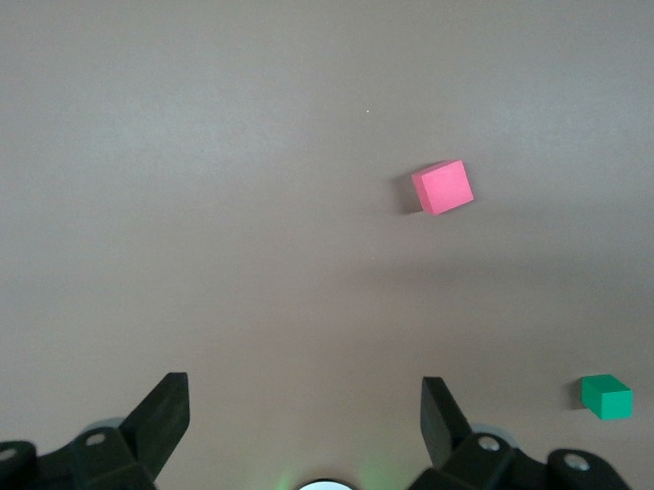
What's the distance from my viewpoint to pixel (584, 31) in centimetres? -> 56.3 cm.
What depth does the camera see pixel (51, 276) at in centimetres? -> 62.3 cm.
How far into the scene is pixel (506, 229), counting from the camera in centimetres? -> 62.0 cm.
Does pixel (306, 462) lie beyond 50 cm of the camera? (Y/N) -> Y.
